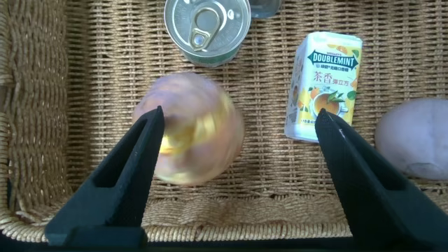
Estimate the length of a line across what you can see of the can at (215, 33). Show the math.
Actual span ~ 5.8 cm
Edge pixels: (169, 33), (246, 33)
Apparent span = 246 - 169 = 77 px
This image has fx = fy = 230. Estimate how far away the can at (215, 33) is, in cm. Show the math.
Depth = focal length * actual span / apparent span = 230 * 5.8 / 77 = 17.3 cm
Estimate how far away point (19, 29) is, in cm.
16.1
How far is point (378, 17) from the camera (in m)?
0.21
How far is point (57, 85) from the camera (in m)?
0.19
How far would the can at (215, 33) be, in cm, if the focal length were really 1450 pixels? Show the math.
Depth = focal length * actual span / apparent span = 1450 * 5.8 / 77 = 109.2 cm
